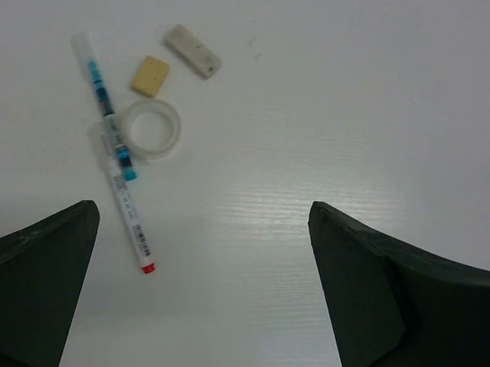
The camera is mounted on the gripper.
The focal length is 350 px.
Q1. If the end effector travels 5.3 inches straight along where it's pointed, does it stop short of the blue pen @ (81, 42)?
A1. Yes.

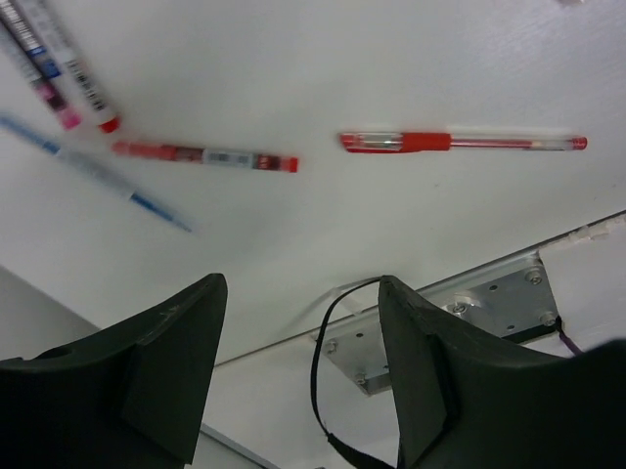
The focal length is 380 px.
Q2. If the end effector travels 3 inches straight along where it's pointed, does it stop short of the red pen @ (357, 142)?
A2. Yes.

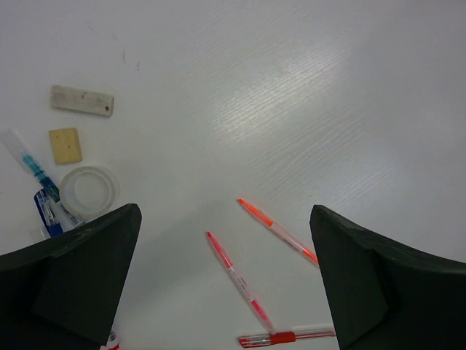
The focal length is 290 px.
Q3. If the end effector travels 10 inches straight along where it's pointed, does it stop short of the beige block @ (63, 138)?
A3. No.

